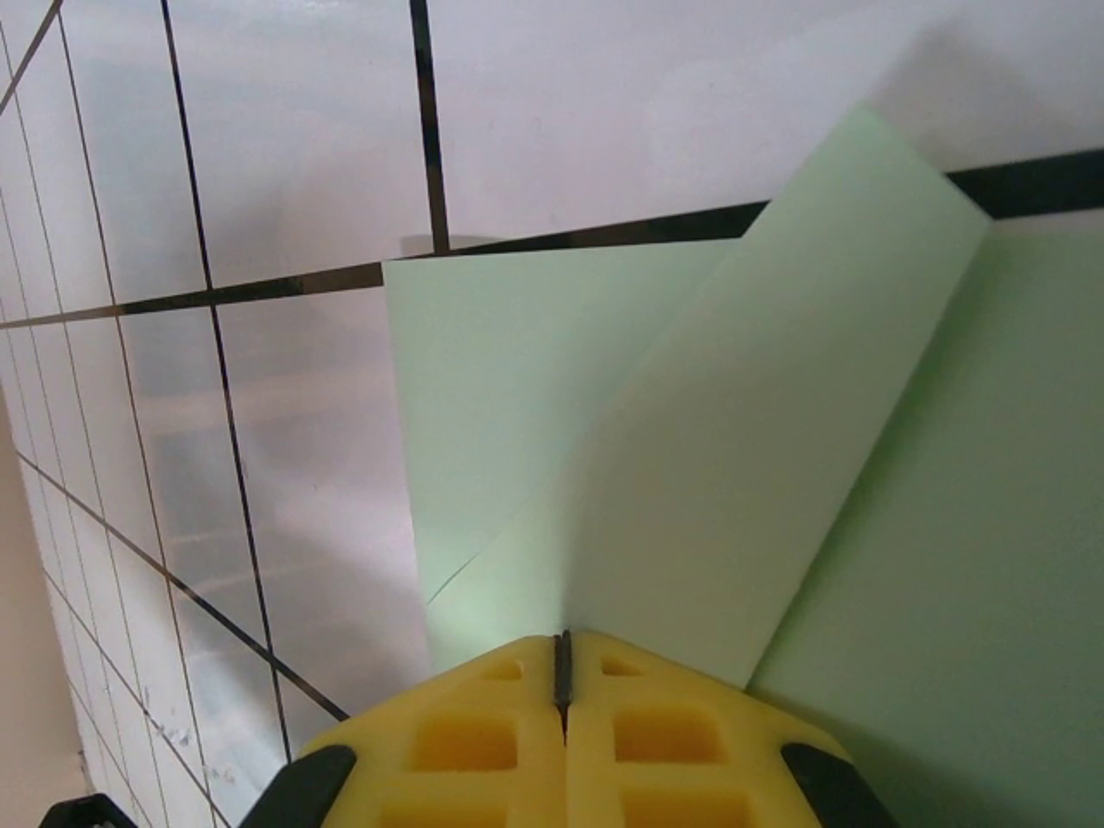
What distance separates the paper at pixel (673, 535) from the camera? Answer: approx. 3.1 inches
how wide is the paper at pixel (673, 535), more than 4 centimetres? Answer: no
